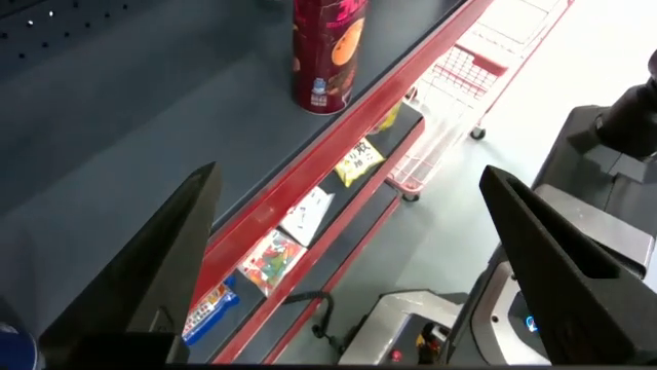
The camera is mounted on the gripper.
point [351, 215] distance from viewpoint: 31.9 in.
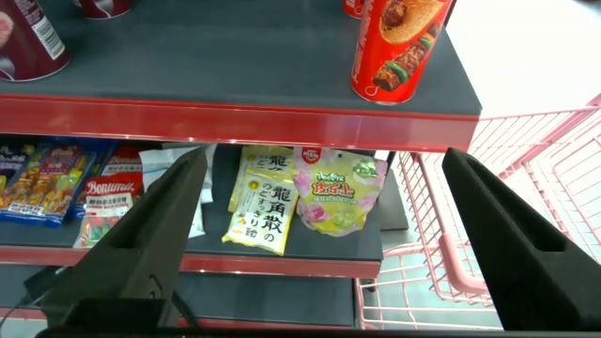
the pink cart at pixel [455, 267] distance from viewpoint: 16.1 in.
